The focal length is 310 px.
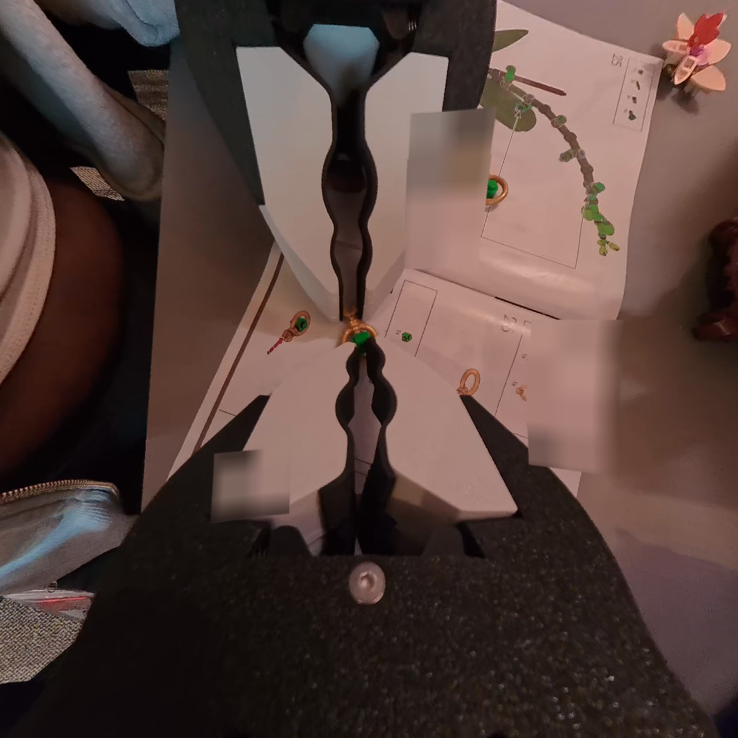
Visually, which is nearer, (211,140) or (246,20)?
(246,20)

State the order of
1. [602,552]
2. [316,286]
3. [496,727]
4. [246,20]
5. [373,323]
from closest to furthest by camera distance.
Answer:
[496,727] < [602,552] < [246,20] < [316,286] < [373,323]

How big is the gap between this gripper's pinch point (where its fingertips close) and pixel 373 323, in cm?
1.6

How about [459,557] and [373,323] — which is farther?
[373,323]

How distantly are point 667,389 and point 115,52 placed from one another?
1.387ft

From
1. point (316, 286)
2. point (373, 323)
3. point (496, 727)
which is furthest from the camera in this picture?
point (373, 323)

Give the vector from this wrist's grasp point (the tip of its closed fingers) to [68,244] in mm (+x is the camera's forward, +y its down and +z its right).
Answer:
(33, -60, -169)

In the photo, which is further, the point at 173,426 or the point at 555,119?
the point at 555,119

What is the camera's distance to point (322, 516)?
70mm

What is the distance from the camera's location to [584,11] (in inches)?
8.06

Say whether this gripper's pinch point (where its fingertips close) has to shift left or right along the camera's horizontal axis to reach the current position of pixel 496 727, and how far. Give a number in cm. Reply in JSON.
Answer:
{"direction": "right", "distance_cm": 1.7}

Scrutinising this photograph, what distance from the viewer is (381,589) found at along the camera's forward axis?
0.162 ft

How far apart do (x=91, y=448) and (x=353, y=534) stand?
0.183 metres

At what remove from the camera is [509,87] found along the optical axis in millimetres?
189

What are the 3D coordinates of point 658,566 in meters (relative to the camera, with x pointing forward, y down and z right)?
(0.138, 0.088, 0.129)

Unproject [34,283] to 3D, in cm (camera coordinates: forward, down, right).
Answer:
(15.7, -4.3, -17.0)

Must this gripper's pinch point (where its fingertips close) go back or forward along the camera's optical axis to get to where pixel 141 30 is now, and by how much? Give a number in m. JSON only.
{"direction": "forward", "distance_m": 0.027}

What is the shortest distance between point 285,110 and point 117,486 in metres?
0.253

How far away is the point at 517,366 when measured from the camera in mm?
153

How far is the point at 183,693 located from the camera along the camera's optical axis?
0.039 meters

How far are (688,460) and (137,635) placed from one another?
213 mm

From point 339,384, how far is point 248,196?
0.426 ft

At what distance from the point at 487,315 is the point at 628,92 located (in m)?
0.180

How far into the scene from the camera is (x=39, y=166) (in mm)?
184

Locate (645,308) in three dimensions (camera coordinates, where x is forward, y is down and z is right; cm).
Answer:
(16.4, -3.2, 14.6)

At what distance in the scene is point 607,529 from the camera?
0.140 m

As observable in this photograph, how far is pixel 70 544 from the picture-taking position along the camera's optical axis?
0.631 feet
